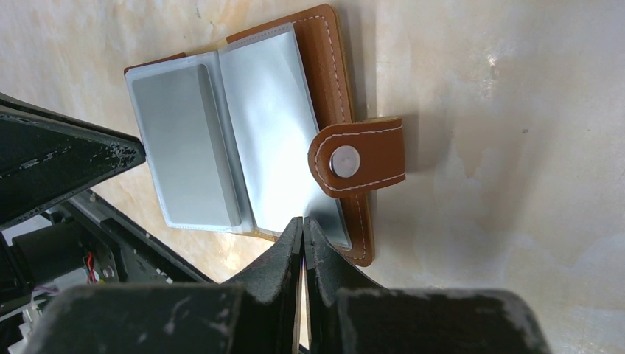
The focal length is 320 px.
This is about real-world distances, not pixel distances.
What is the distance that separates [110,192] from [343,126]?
0.310 meters

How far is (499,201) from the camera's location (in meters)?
0.101

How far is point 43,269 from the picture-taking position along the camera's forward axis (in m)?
0.354

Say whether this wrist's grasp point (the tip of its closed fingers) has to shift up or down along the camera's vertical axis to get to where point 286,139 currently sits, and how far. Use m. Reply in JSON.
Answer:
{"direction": "up", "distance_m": 0.038}

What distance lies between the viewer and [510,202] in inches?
3.89

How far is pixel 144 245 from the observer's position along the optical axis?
326 millimetres

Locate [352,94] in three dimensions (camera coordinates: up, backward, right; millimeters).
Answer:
(32, -121, 15)

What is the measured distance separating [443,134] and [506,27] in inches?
1.35

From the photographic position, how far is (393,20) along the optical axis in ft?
0.341

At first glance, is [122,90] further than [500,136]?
Yes

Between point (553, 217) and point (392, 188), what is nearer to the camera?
point (553, 217)

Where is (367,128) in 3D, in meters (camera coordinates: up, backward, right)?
(0.016, -0.100, 0.017)

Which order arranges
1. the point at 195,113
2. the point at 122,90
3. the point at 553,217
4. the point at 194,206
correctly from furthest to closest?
the point at 122,90
the point at 194,206
the point at 195,113
the point at 553,217

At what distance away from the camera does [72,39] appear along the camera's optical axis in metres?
0.264

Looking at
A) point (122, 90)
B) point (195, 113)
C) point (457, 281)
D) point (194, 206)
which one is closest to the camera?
point (457, 281)

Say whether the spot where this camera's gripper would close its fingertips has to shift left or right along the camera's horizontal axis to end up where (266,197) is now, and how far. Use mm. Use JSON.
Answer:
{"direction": "left", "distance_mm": 19}

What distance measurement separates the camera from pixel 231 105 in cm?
15.2

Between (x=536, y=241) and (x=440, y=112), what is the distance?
50 mm

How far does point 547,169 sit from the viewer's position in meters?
0.090

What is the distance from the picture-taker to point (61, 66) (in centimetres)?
29.7

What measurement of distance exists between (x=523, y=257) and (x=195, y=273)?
23.3 centimetres

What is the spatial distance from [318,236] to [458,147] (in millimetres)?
56

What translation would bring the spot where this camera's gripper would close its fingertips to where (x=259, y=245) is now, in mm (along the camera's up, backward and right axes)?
(-19, -38, -27)

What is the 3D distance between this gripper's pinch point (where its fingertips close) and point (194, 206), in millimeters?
72

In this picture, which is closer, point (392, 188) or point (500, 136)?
point (500, 136)

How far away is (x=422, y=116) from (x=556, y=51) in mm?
39

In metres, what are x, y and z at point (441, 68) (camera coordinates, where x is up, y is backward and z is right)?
(0.035, -0.100, 0.041)
